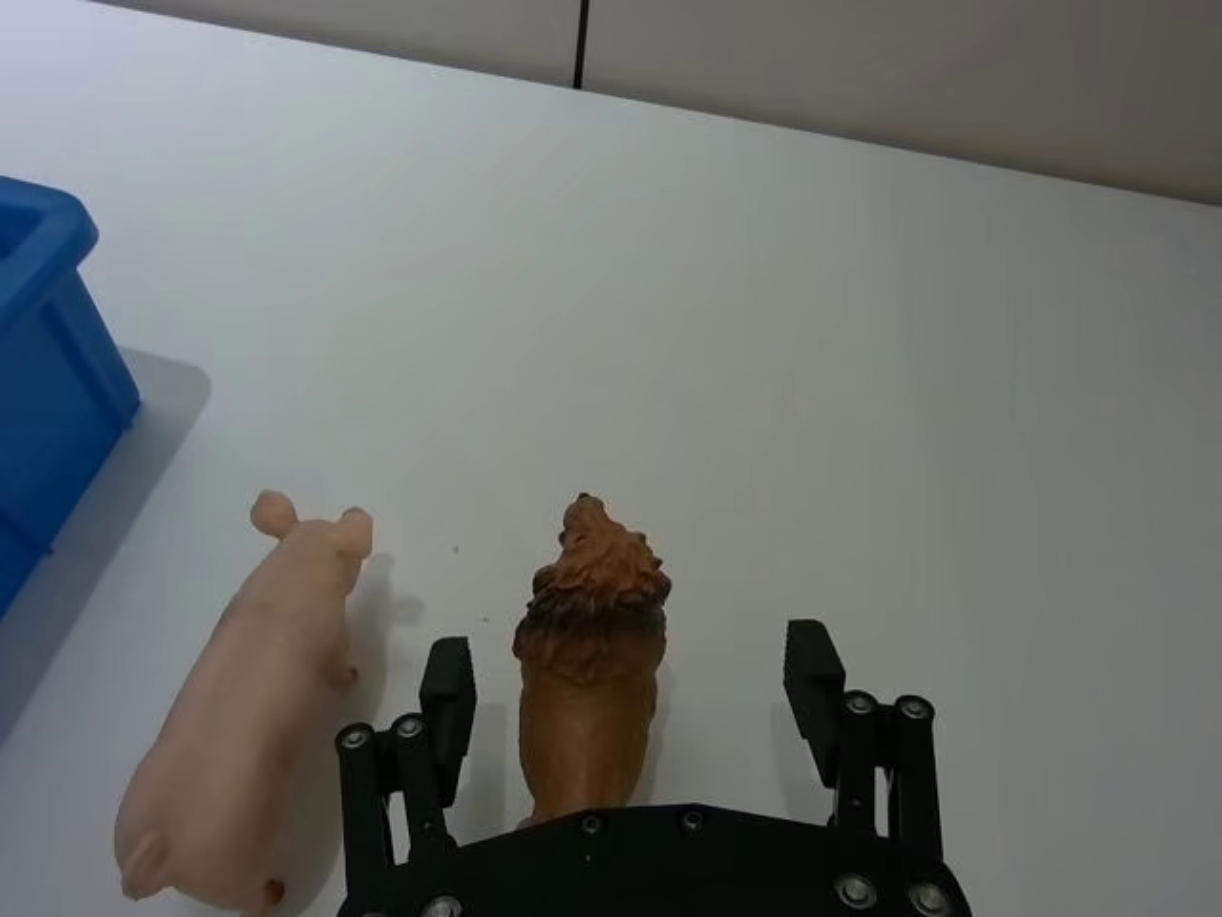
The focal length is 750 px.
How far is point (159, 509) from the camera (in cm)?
22.8
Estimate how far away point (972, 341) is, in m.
0.32
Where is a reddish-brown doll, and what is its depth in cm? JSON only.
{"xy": [592, 669], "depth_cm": 16.0}
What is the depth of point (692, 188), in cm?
36.6
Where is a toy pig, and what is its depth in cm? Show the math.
Location: (249, 717)
Opposite edges: (184, 682), (321, 729)
Size in the image = √((321 − 184)² + (729 − 682)²) = 145 px
Real size ≈ 3.0 cm
Distance = focal length × real size ÷ size in the image = 750 × 3.0 ÷ 145 = 15.5 cm
